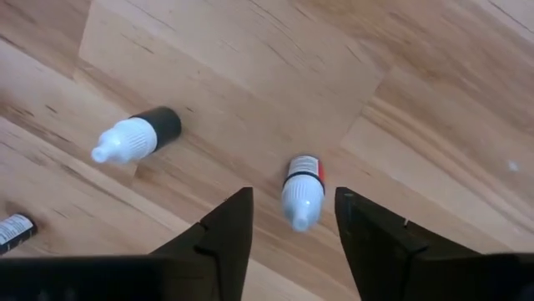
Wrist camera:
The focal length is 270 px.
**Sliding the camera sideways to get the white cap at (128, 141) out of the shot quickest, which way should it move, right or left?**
right

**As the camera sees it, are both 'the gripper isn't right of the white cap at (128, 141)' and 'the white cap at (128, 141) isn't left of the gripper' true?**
no

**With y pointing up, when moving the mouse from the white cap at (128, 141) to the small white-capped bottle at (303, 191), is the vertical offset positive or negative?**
negative

